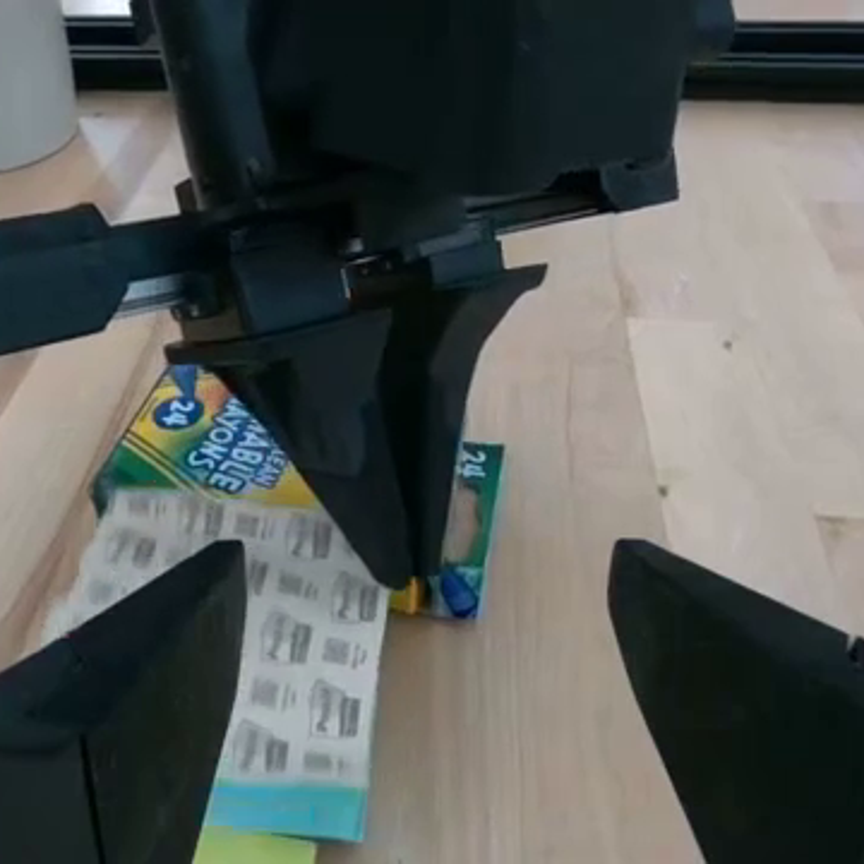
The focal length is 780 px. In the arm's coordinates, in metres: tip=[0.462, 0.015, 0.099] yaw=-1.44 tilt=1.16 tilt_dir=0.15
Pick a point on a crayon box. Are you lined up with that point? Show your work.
Crayon box: at (210, 445)
Where the gripper would land, going straight down: (416, 833)
Gap right in the picture ≈ -0.057 m
Gap up in the picture ≈ 0.097 m
Picture right, in the arm's axes = (cos(yaw), sin(yaw)) = (cos(-1.44), sin(-1.44)) = (0.130, -0.991)
Picture up, in the arm's axes = (-sin(yaw), cos(yaw)) = (0.991, 0.130)
Move = gap right × picture right + gap up × picture up = -0.057 × (0.130, -0.991) + 0.097 × (0.991, 0.130) = (0.089, 0.069) m
New position = tip + move = (0.462, 0.015) + (0.089, 0.069) = (0.551, 0.084) m
Distance to move = √(0.089² + 0.069²) = 0.113 m
Lined up (within 0.02 m)? 0.113 ≥ 0.02, so no
